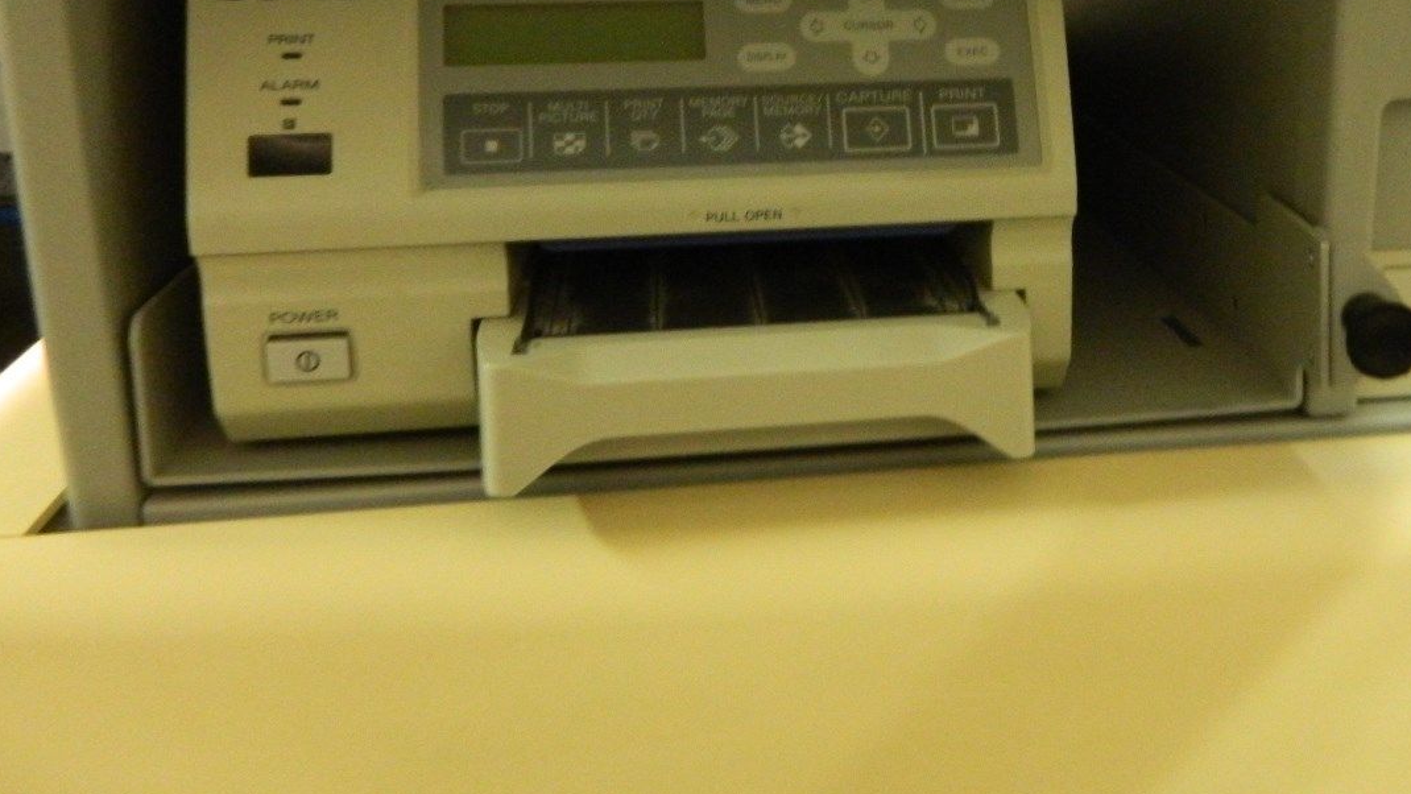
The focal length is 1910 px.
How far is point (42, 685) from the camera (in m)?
0.456
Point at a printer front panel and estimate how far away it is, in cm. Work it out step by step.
Position in the image: (607, 157)
Opposite edges: (190, 189), (1063, 125)
Apparent size = √((1063 − 190)² + (189 − 125)²) = 875 px
Physical size ≈ 23.3 cm
Depth = focal length × physical size ÷ apparent size = 1910 × 23.3 ÷ 875 = 50.9 cm
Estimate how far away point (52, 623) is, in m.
0.457
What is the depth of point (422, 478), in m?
0.511
